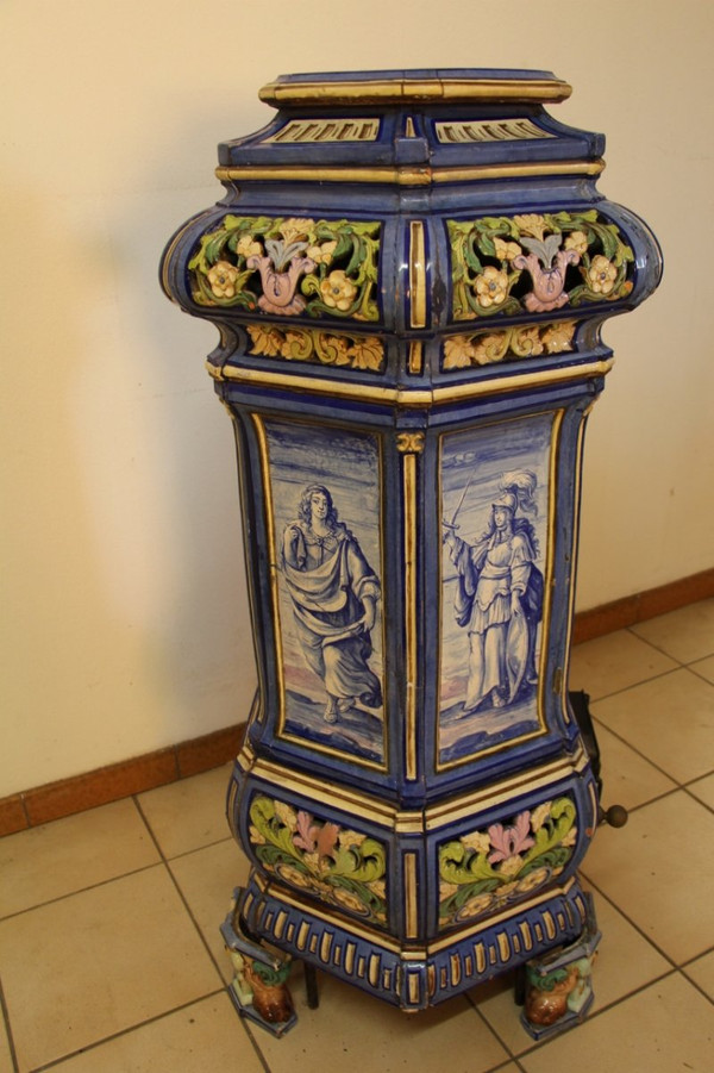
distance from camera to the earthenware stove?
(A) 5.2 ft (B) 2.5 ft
A
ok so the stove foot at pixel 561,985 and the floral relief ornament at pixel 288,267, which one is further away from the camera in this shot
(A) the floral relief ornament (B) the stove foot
B
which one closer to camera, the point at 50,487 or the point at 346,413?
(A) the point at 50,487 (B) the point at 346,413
B
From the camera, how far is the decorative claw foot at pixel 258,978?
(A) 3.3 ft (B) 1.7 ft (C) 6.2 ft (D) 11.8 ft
C
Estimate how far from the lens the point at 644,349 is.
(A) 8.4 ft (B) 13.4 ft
A
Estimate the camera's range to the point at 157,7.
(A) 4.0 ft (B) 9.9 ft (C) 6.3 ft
C
